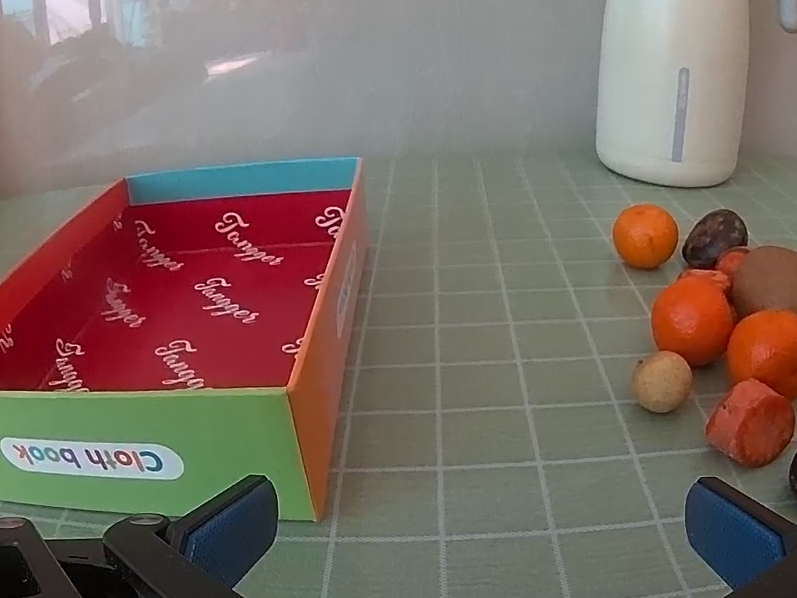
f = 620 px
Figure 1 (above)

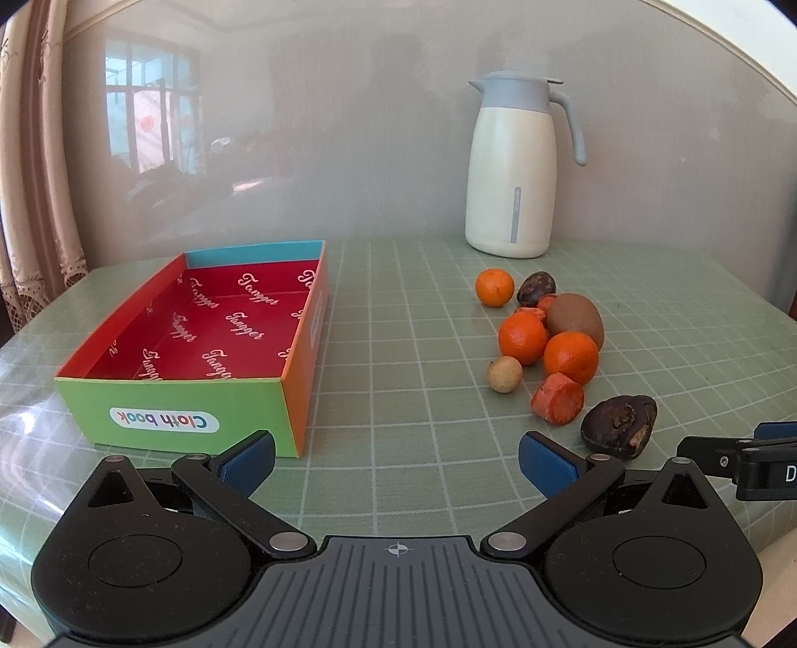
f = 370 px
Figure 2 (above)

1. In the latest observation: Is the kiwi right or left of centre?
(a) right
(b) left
(a)
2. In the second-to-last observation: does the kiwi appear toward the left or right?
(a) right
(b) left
(a)
